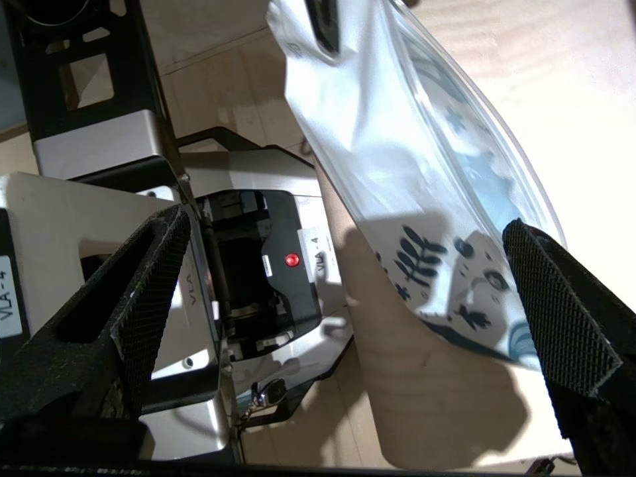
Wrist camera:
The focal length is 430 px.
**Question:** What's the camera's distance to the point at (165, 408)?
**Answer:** It's about 17.2 inches away.

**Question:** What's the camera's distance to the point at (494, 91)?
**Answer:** It's about 10.6 inches away.

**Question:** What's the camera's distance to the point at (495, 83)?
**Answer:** It's about 10.6 inches away.

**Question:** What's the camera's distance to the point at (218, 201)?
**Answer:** It's about 33.7 inches away.

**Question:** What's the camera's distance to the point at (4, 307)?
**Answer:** It's about 8.3 inches away.

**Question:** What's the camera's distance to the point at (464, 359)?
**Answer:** It's about 10.5 inches away.

